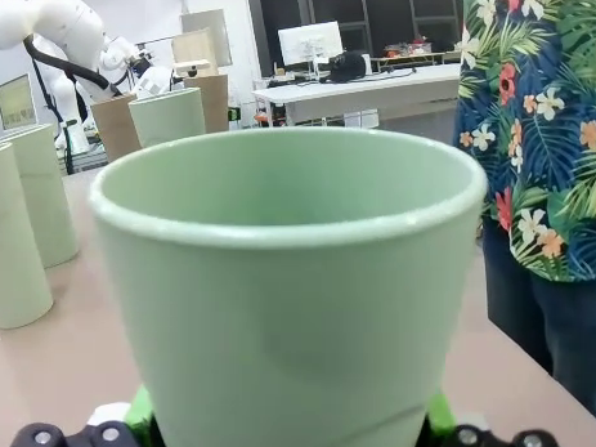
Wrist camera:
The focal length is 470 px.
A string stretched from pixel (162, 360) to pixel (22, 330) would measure 14.7 in.
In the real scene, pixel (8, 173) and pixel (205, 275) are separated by 14.3 in, point to point.
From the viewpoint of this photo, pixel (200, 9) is 220.3 in away.
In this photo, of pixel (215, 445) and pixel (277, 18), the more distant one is pixel (277, 18).
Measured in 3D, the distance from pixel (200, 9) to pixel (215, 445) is 250.5 in.
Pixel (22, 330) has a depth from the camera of 14.1 in.
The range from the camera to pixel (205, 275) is 2.3 in.
